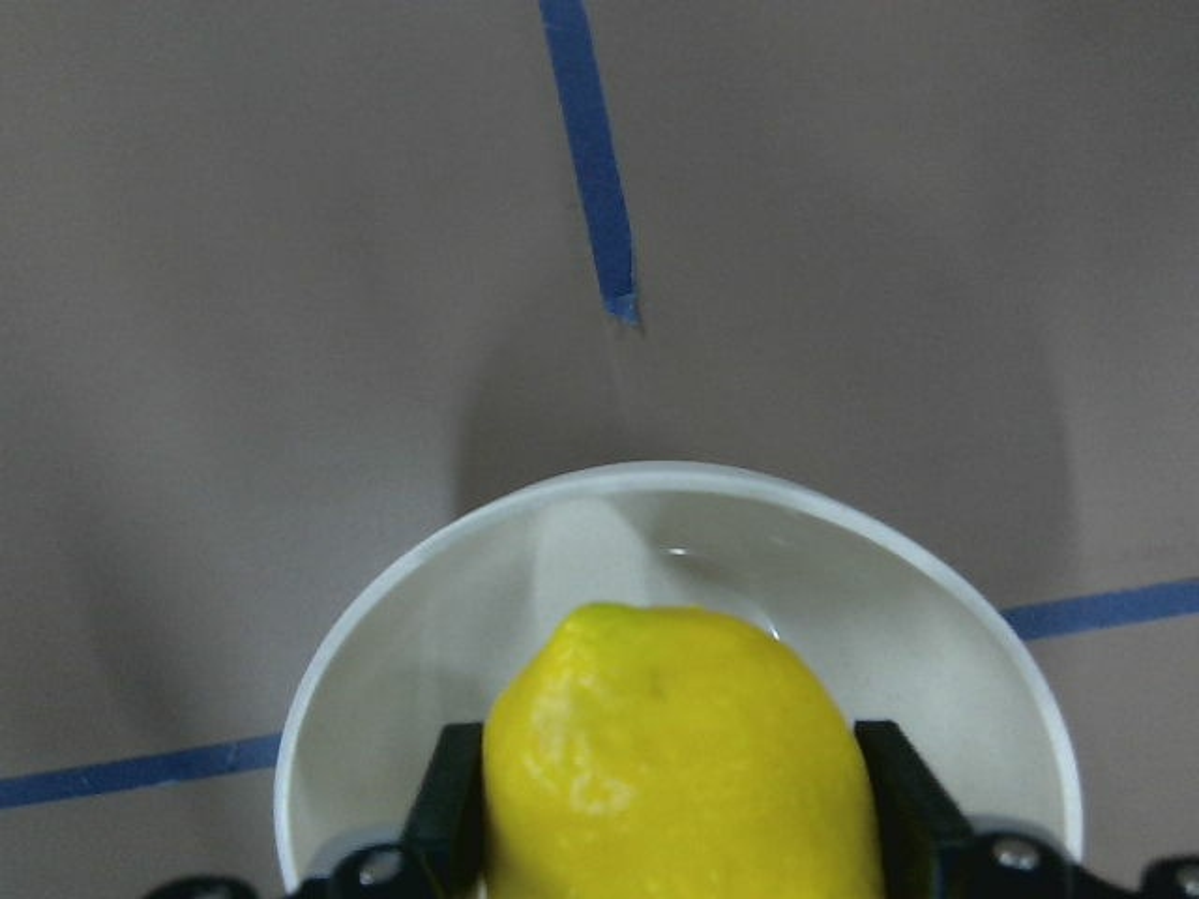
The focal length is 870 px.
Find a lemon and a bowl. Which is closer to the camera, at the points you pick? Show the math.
Lemon: pixel (671, 759), depth ≈ 12.9 cm
Bowl: pixel (905, 645), depth ≈ 21.7 cm
Compare the depths: 12.9 < 21.7
Closer: lemon
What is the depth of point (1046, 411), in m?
0.206
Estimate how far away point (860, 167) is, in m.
0.195
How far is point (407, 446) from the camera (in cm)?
22.0
